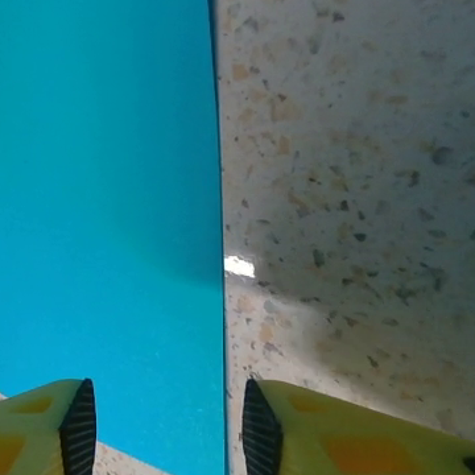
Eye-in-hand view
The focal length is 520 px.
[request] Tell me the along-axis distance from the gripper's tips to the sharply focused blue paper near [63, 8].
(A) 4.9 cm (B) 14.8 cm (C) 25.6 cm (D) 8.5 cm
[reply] (A) 4.9 cm
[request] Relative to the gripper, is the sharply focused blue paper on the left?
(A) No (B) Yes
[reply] (B) Yes
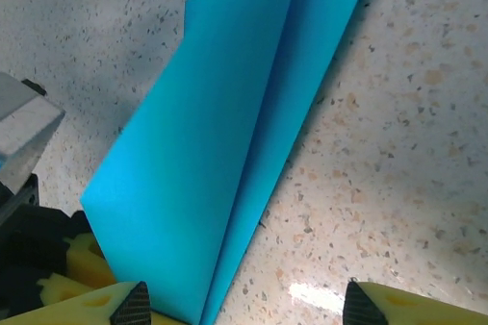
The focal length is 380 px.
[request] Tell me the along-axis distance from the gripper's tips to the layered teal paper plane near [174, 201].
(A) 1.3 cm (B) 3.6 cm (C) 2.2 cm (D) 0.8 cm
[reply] (B) 3.6 cm
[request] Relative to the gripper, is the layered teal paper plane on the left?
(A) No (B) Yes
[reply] (B) Yes
